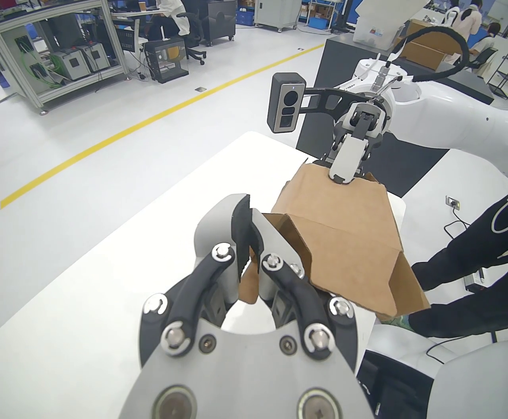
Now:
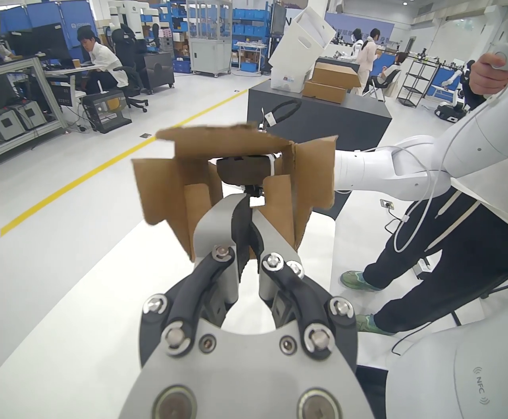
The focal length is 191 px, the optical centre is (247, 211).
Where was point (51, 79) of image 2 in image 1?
[116, 23]
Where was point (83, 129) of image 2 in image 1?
[142, 77]
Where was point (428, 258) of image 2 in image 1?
[485, 270]
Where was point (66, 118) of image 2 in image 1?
[128, 64]
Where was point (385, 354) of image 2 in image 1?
[419, 354]
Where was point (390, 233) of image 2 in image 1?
[449, 234]
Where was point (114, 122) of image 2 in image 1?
[172, 73]
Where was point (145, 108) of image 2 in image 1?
[202, 60]
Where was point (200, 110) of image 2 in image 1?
[258, 67]
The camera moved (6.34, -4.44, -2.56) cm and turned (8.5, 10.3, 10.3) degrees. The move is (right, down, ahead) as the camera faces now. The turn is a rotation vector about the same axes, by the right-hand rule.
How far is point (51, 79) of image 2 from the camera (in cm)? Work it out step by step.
Same point in image 1: (116, 23)
Lens distortion: too large to triangulate
Depth by eye ≈ 211.5 cm
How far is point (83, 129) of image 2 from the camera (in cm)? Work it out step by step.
Same point in image 1: (142, 77)
Lens distortion: too large to triangulate
Depth by eye ≈ 238.1 cm
